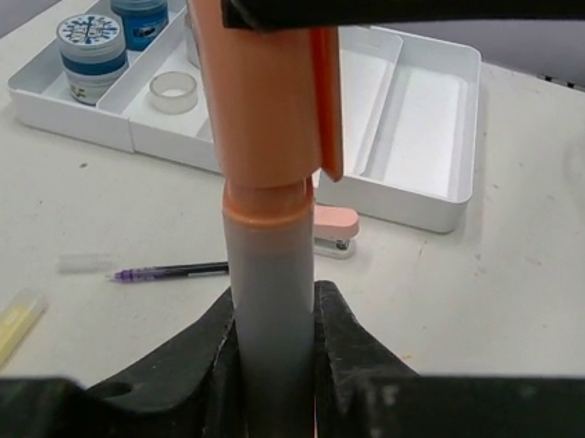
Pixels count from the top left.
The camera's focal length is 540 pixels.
- Check whether the tray located at (426, 131) lies at a greater depth than the yellow stick located at (2, 331).
- Yes.
- Check whether the dark pen located at (172, 269) lies at a greater depth than the grey barrel located at (276, 350).
- Yes.
- Check whether the spot at pixel (492, 147) lies at a greater depth than the spot at pixel (434, 203).
- Yes.
- Check whether the spot at pixel (110, 232) lies at a greater depth than the spot at pixel (385, 402).
- Yes.
- Check whether the spot at pixel (415, 43) lies at a greater depth than the spot at pixel (353, 286).
- Yes.
